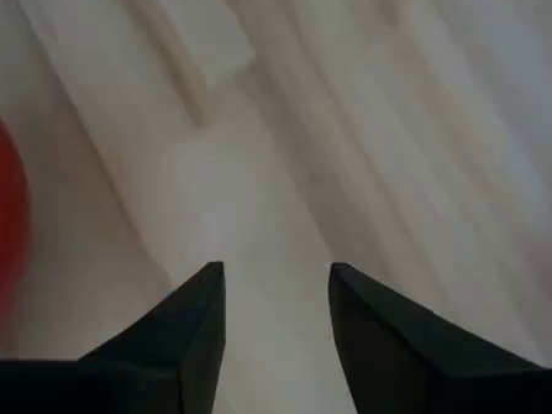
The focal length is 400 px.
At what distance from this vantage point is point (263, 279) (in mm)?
276

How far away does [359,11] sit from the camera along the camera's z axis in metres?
0.29

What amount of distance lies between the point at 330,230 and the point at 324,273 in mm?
30

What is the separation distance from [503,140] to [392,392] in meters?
0.26

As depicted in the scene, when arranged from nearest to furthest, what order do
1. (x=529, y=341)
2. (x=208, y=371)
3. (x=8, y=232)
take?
(x=208, y=371) < (x=8, y=232) < (x=529, y=341)

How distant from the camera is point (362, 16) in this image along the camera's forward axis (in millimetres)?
287

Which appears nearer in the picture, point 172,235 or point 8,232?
point 8,232

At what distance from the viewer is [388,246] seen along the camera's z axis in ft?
0.91

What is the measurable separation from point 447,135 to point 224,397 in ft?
0.77

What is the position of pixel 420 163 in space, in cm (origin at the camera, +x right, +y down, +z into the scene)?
(9.6, -2.9, 28.0)

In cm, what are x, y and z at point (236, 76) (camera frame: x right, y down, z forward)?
(-2.9, -9.4, 28.6)

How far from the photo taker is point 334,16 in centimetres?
28.7

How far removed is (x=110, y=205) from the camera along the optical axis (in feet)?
0.92

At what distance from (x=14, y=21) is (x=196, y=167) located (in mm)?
189

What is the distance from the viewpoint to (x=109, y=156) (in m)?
0.28

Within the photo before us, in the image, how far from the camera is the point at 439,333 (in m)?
0.07

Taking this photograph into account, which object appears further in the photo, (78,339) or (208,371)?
(78,339)

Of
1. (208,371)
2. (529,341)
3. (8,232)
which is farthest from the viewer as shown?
(529,341)

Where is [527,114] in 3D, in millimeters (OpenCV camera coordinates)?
(166, -61, 280)

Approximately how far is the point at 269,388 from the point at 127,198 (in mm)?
166

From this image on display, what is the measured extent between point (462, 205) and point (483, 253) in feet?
0.11

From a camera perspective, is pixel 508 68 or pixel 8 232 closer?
pixel 8 232

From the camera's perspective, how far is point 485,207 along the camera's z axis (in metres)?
0.28
